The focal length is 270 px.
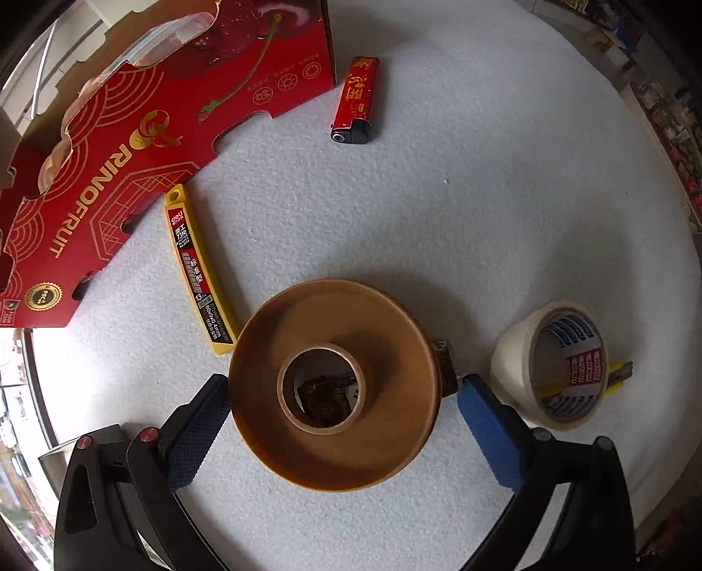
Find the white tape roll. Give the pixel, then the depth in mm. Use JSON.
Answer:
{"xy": [551, 367], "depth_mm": 105}

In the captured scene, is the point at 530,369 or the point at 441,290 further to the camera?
the point at 441,290

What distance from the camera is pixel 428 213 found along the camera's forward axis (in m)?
0.118

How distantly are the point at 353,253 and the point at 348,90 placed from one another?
9.6 centimetres

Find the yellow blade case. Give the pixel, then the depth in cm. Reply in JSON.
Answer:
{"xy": [198, 272], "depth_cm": 11.6}

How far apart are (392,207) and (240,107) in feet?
0.317

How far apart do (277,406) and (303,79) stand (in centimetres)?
16.5

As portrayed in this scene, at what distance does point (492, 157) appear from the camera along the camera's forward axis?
11.7cm

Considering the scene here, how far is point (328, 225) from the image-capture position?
121 mm

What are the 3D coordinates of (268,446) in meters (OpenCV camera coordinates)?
(-0.031, 0.060, 0.096)

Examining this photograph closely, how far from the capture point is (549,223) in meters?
0.112

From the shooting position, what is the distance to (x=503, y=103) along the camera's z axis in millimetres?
120

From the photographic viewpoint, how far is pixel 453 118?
0.121m

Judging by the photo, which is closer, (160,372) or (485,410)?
(485,410)

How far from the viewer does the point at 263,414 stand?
10.0 centimetres

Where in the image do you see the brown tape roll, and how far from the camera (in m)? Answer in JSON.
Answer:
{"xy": [336, 382], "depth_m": 0.106}

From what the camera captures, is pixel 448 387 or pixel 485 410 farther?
pixel 448 387

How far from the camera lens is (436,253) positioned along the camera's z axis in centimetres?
11.6

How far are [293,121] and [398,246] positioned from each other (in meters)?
0.096

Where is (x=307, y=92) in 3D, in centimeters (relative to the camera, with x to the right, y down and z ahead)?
(-2.2, -12.0, 12.2)

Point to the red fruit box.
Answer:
(110,154)

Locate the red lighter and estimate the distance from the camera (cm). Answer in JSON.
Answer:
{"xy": [356, 101], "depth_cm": 11.6}
